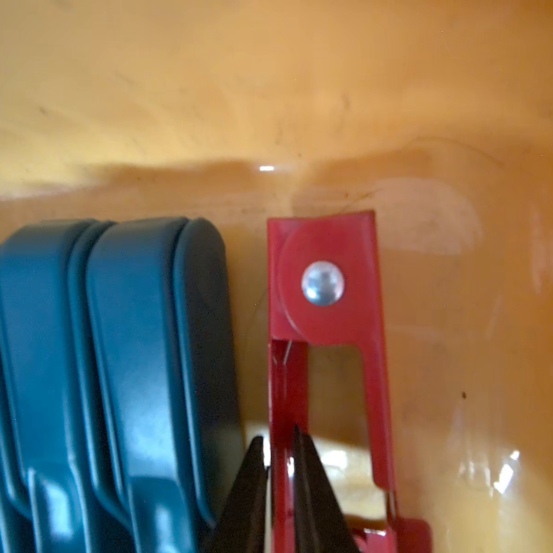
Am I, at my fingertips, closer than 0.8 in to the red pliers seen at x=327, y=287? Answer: no
